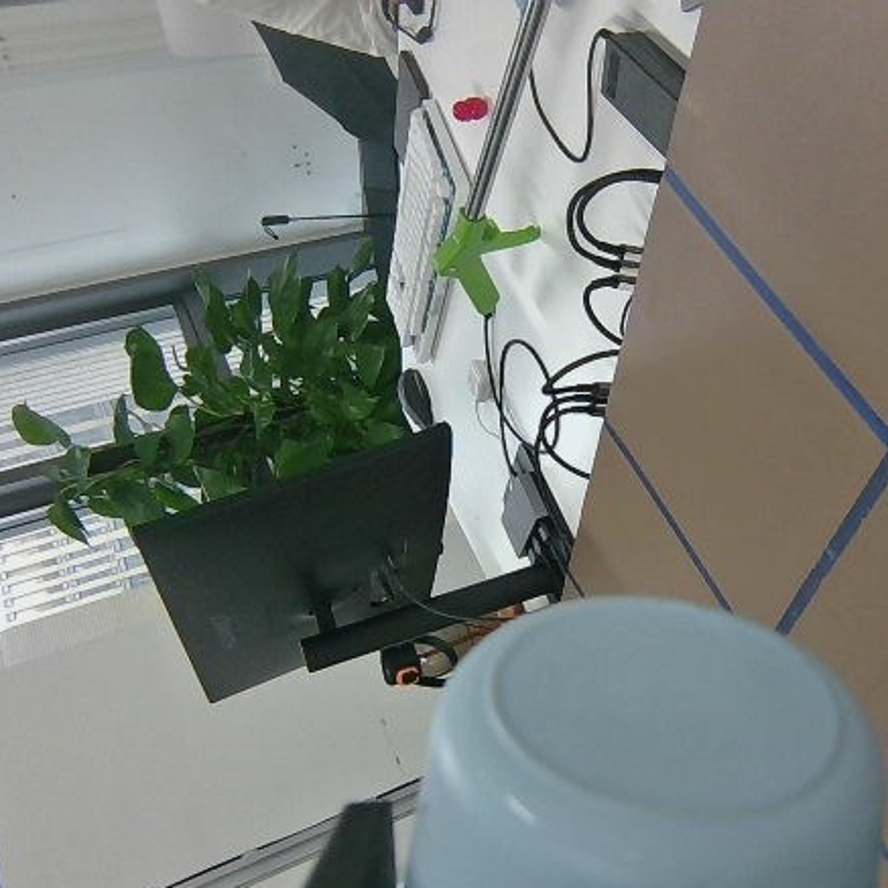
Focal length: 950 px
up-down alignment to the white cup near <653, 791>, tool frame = Up by 26 millimeters.
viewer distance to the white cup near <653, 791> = 114 millimeters.
